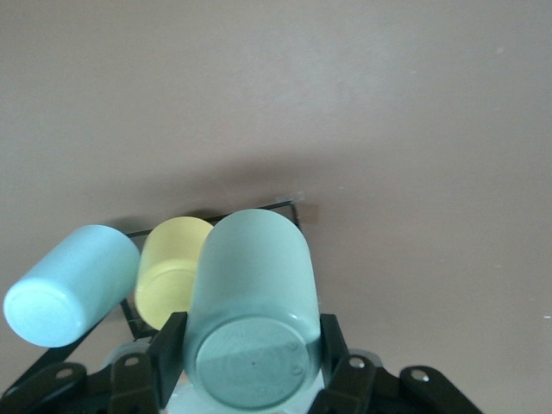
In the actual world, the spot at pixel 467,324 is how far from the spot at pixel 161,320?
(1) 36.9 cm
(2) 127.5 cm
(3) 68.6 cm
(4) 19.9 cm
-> (1)
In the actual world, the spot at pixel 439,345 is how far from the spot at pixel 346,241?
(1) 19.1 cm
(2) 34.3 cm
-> (1)
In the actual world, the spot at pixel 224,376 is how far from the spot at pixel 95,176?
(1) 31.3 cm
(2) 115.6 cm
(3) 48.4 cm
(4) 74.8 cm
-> (1)
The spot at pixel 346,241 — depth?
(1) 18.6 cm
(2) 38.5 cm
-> (2)
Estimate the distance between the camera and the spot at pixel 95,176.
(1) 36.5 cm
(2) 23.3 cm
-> (1)
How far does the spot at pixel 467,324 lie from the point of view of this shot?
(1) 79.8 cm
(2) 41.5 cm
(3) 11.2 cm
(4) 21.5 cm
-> (2)
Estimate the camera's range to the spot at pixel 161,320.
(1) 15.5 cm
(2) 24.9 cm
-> (2)
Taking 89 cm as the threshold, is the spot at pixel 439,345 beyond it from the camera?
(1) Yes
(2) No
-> (2)
